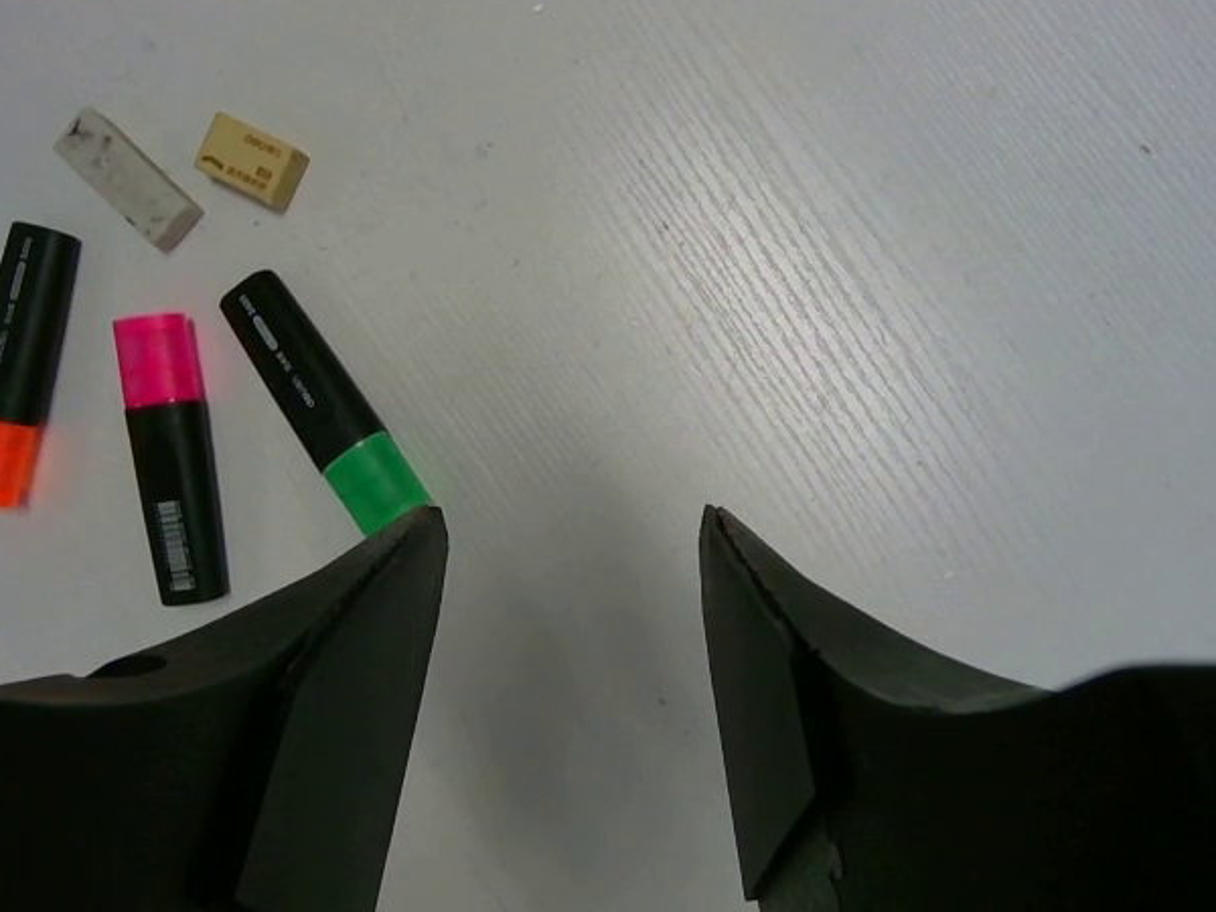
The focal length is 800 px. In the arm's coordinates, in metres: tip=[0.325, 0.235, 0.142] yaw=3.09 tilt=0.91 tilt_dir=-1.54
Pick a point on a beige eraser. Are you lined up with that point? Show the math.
Beige eraser: at (242, 157)
Where the gripper would land if lowered vertically: (623, 494)
Gap right in the image ≈ -0.135 m
Gap up in the image ≈ 0.116 m
Image right, in the arm's axes = (cos(yaw), sin(yaw)) = (cos(3.09), sin(3.09)) = (-0.999, 0.052)
Image up, in the arm's axes = (-sin(yaw), cos(yaw)) = (-0.052, -0.999)
Move = gap right · image right + gap up · image up = -0.135 · (-0.999, 0.052) + 0.116 · (-0.052, -0.999) = (0.129, -0.123) m
Target = tip + move = (0.325, 0.235) + (0.129, -0.123) = (0.454, 0.112) m
Length of the move = √(0.129² + (-0.123)²) = 0.178 m
Lined up (within 0.02 m)? 0.178 ≥ 0.02, so no
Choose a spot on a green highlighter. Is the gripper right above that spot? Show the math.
Green highlighter: at (345, 436)
Where the gripper would land if lowered vertically: (623, 494)
Gap right in the image ≈ -0.095 m
Gap up in the image ≈ 0.018 m
Image right, in the arm's axes = (cos(yaw), sin(yaw)) = (cos(3.09), sin(3.09)) = (-0.999, 0.052)
Image up, in the arm's axes = (-sin(yaw), cos(yaw)) = (-0.052, -0.999)
Move = gap right · image right + gap up · image up = -0.095 · (-0.999, 0.052) + 0.018 · (-0.052, -0.999) = (0.094, -0.023) m
Target = tip + move = (0.325, 0.235) + (0.094, -0.023) = (0.419, 0.212) m
Length of the move = √(0.094² + (-0.023)²) = 0.097 m
Lined up (within 0.02 m)? 0.097 ≥ 0.02, so no
